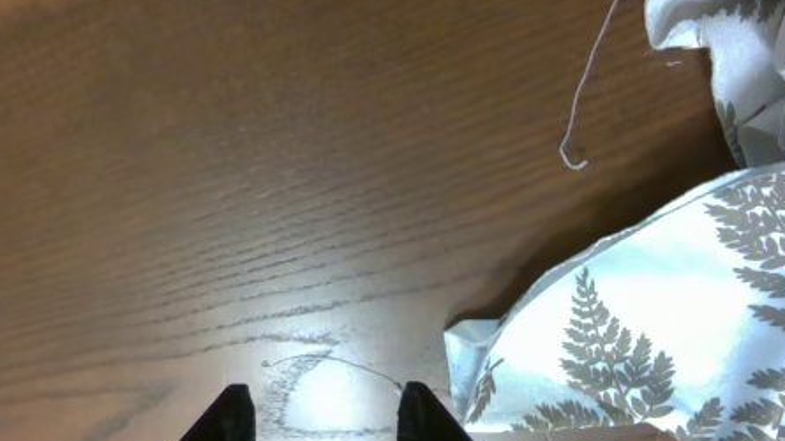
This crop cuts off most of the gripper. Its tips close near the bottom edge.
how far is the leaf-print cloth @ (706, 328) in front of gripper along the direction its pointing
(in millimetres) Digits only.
113

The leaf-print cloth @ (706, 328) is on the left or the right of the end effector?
right

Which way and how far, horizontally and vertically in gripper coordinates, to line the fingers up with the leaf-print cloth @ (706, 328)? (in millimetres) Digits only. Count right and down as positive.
(148, 60)

